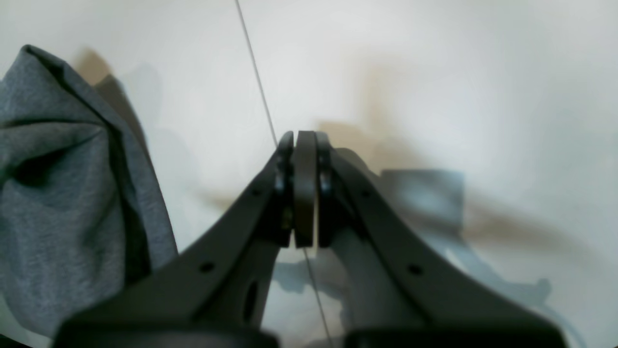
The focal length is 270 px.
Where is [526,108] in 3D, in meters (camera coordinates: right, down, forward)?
(0.099, -0.030, 0.120)

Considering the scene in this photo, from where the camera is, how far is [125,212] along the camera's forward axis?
18.9 cm

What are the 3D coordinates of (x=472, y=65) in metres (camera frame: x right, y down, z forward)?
(0.075, -0.050, 0.121)

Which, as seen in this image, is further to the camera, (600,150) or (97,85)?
(97,85)

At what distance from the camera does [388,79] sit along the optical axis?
0.132 m

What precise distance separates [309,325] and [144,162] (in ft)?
0.526

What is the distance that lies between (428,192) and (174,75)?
16.3 cm

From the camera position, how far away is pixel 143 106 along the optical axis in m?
0.171

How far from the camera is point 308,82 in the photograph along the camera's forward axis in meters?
0.142

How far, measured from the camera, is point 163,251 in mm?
187

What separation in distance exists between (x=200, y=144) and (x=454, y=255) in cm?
16.4

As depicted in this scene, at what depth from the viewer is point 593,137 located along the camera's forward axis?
11.6 cm

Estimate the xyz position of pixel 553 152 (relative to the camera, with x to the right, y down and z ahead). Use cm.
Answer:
(11.3, -1.0, 12.2)

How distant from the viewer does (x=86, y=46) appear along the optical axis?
0.170 metres

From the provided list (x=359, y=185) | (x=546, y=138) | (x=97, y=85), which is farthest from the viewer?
(x=97, y=85)

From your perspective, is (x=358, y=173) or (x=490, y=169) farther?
(x=490, y=169)

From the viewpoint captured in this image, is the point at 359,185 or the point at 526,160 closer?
the point at 359,185

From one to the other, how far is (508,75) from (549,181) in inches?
2.13

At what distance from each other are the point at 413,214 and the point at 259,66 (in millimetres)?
118

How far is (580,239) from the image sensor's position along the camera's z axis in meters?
0.128

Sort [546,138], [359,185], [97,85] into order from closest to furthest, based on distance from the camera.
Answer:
[359,185] → [546,138] → [97,85]

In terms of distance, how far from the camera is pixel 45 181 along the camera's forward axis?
158 millimetres

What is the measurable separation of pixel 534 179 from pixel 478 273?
58 mm
